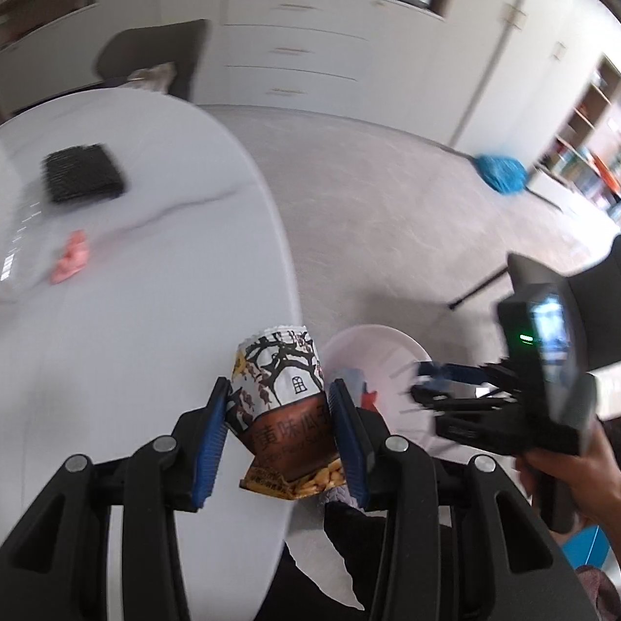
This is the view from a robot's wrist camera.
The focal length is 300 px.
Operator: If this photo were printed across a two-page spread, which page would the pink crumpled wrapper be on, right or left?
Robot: Left.
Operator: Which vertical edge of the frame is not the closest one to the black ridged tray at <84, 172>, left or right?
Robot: Right.
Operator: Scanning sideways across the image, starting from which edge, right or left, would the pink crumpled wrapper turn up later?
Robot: Right.
